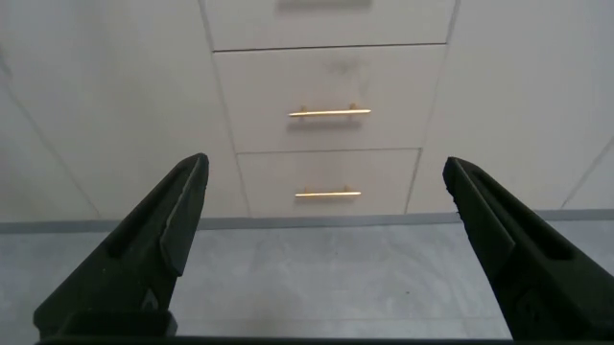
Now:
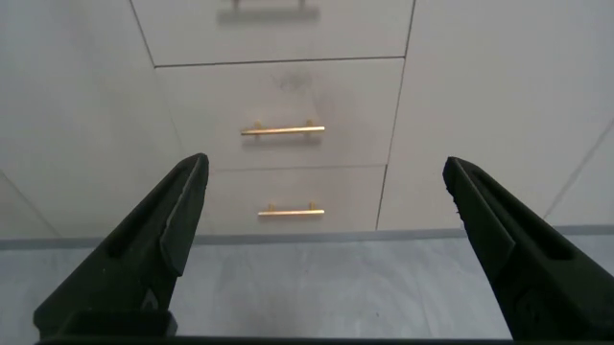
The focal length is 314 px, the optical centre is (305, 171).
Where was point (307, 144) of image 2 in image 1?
[347, 127]
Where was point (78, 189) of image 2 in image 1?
[126, 169]
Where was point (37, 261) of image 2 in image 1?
[78, 241]
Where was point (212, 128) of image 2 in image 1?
[261, 111]
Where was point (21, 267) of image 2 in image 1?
[63, 247]
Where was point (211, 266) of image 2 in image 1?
[246, 247]
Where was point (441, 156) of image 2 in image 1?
[471, 141]
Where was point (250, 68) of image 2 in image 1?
[304, 53]
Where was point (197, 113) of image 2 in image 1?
[248, 96]
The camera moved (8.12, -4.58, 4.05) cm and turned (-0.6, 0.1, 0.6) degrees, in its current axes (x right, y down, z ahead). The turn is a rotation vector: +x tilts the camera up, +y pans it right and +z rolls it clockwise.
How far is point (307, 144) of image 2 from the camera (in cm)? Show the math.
Match in image 1: (347, 127)
Lens distortion: small
Without the rotation = (347, 127) rotated by (0.6, -0.1, -0.6) degrees = (346, 123)
Shift in x = 346 - 307 = 39 px
Pixels from centre = 346 - 305 = 41 px
Depth = (focal length · move right - pixels from centre · move ahead) / shift = (314 · 8.12 - 41 · 4.05) / 39 = (2549.68 - 166.05) / 39 = 2383.63 / 39 = 61.1 cm
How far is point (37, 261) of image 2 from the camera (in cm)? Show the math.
Match in image 1: (78, 241)
Lens distortion: small
Without the rotation = (78, 241) rotated by (0.6, -0.1, -0.6) degrees = (78, 240)
Shift in x = 78 - 37 = 41 px
Pixels from centre = 78 - 305 = -227 px
Depth = (focal length · move right - pixels from centre · move ahead) / shift = (314 · 8.12 - (-227) · 4.05) / 41 = (2549.68 - (-919.35)) / 41 = 3469.03 / 41 = 84.6 cm
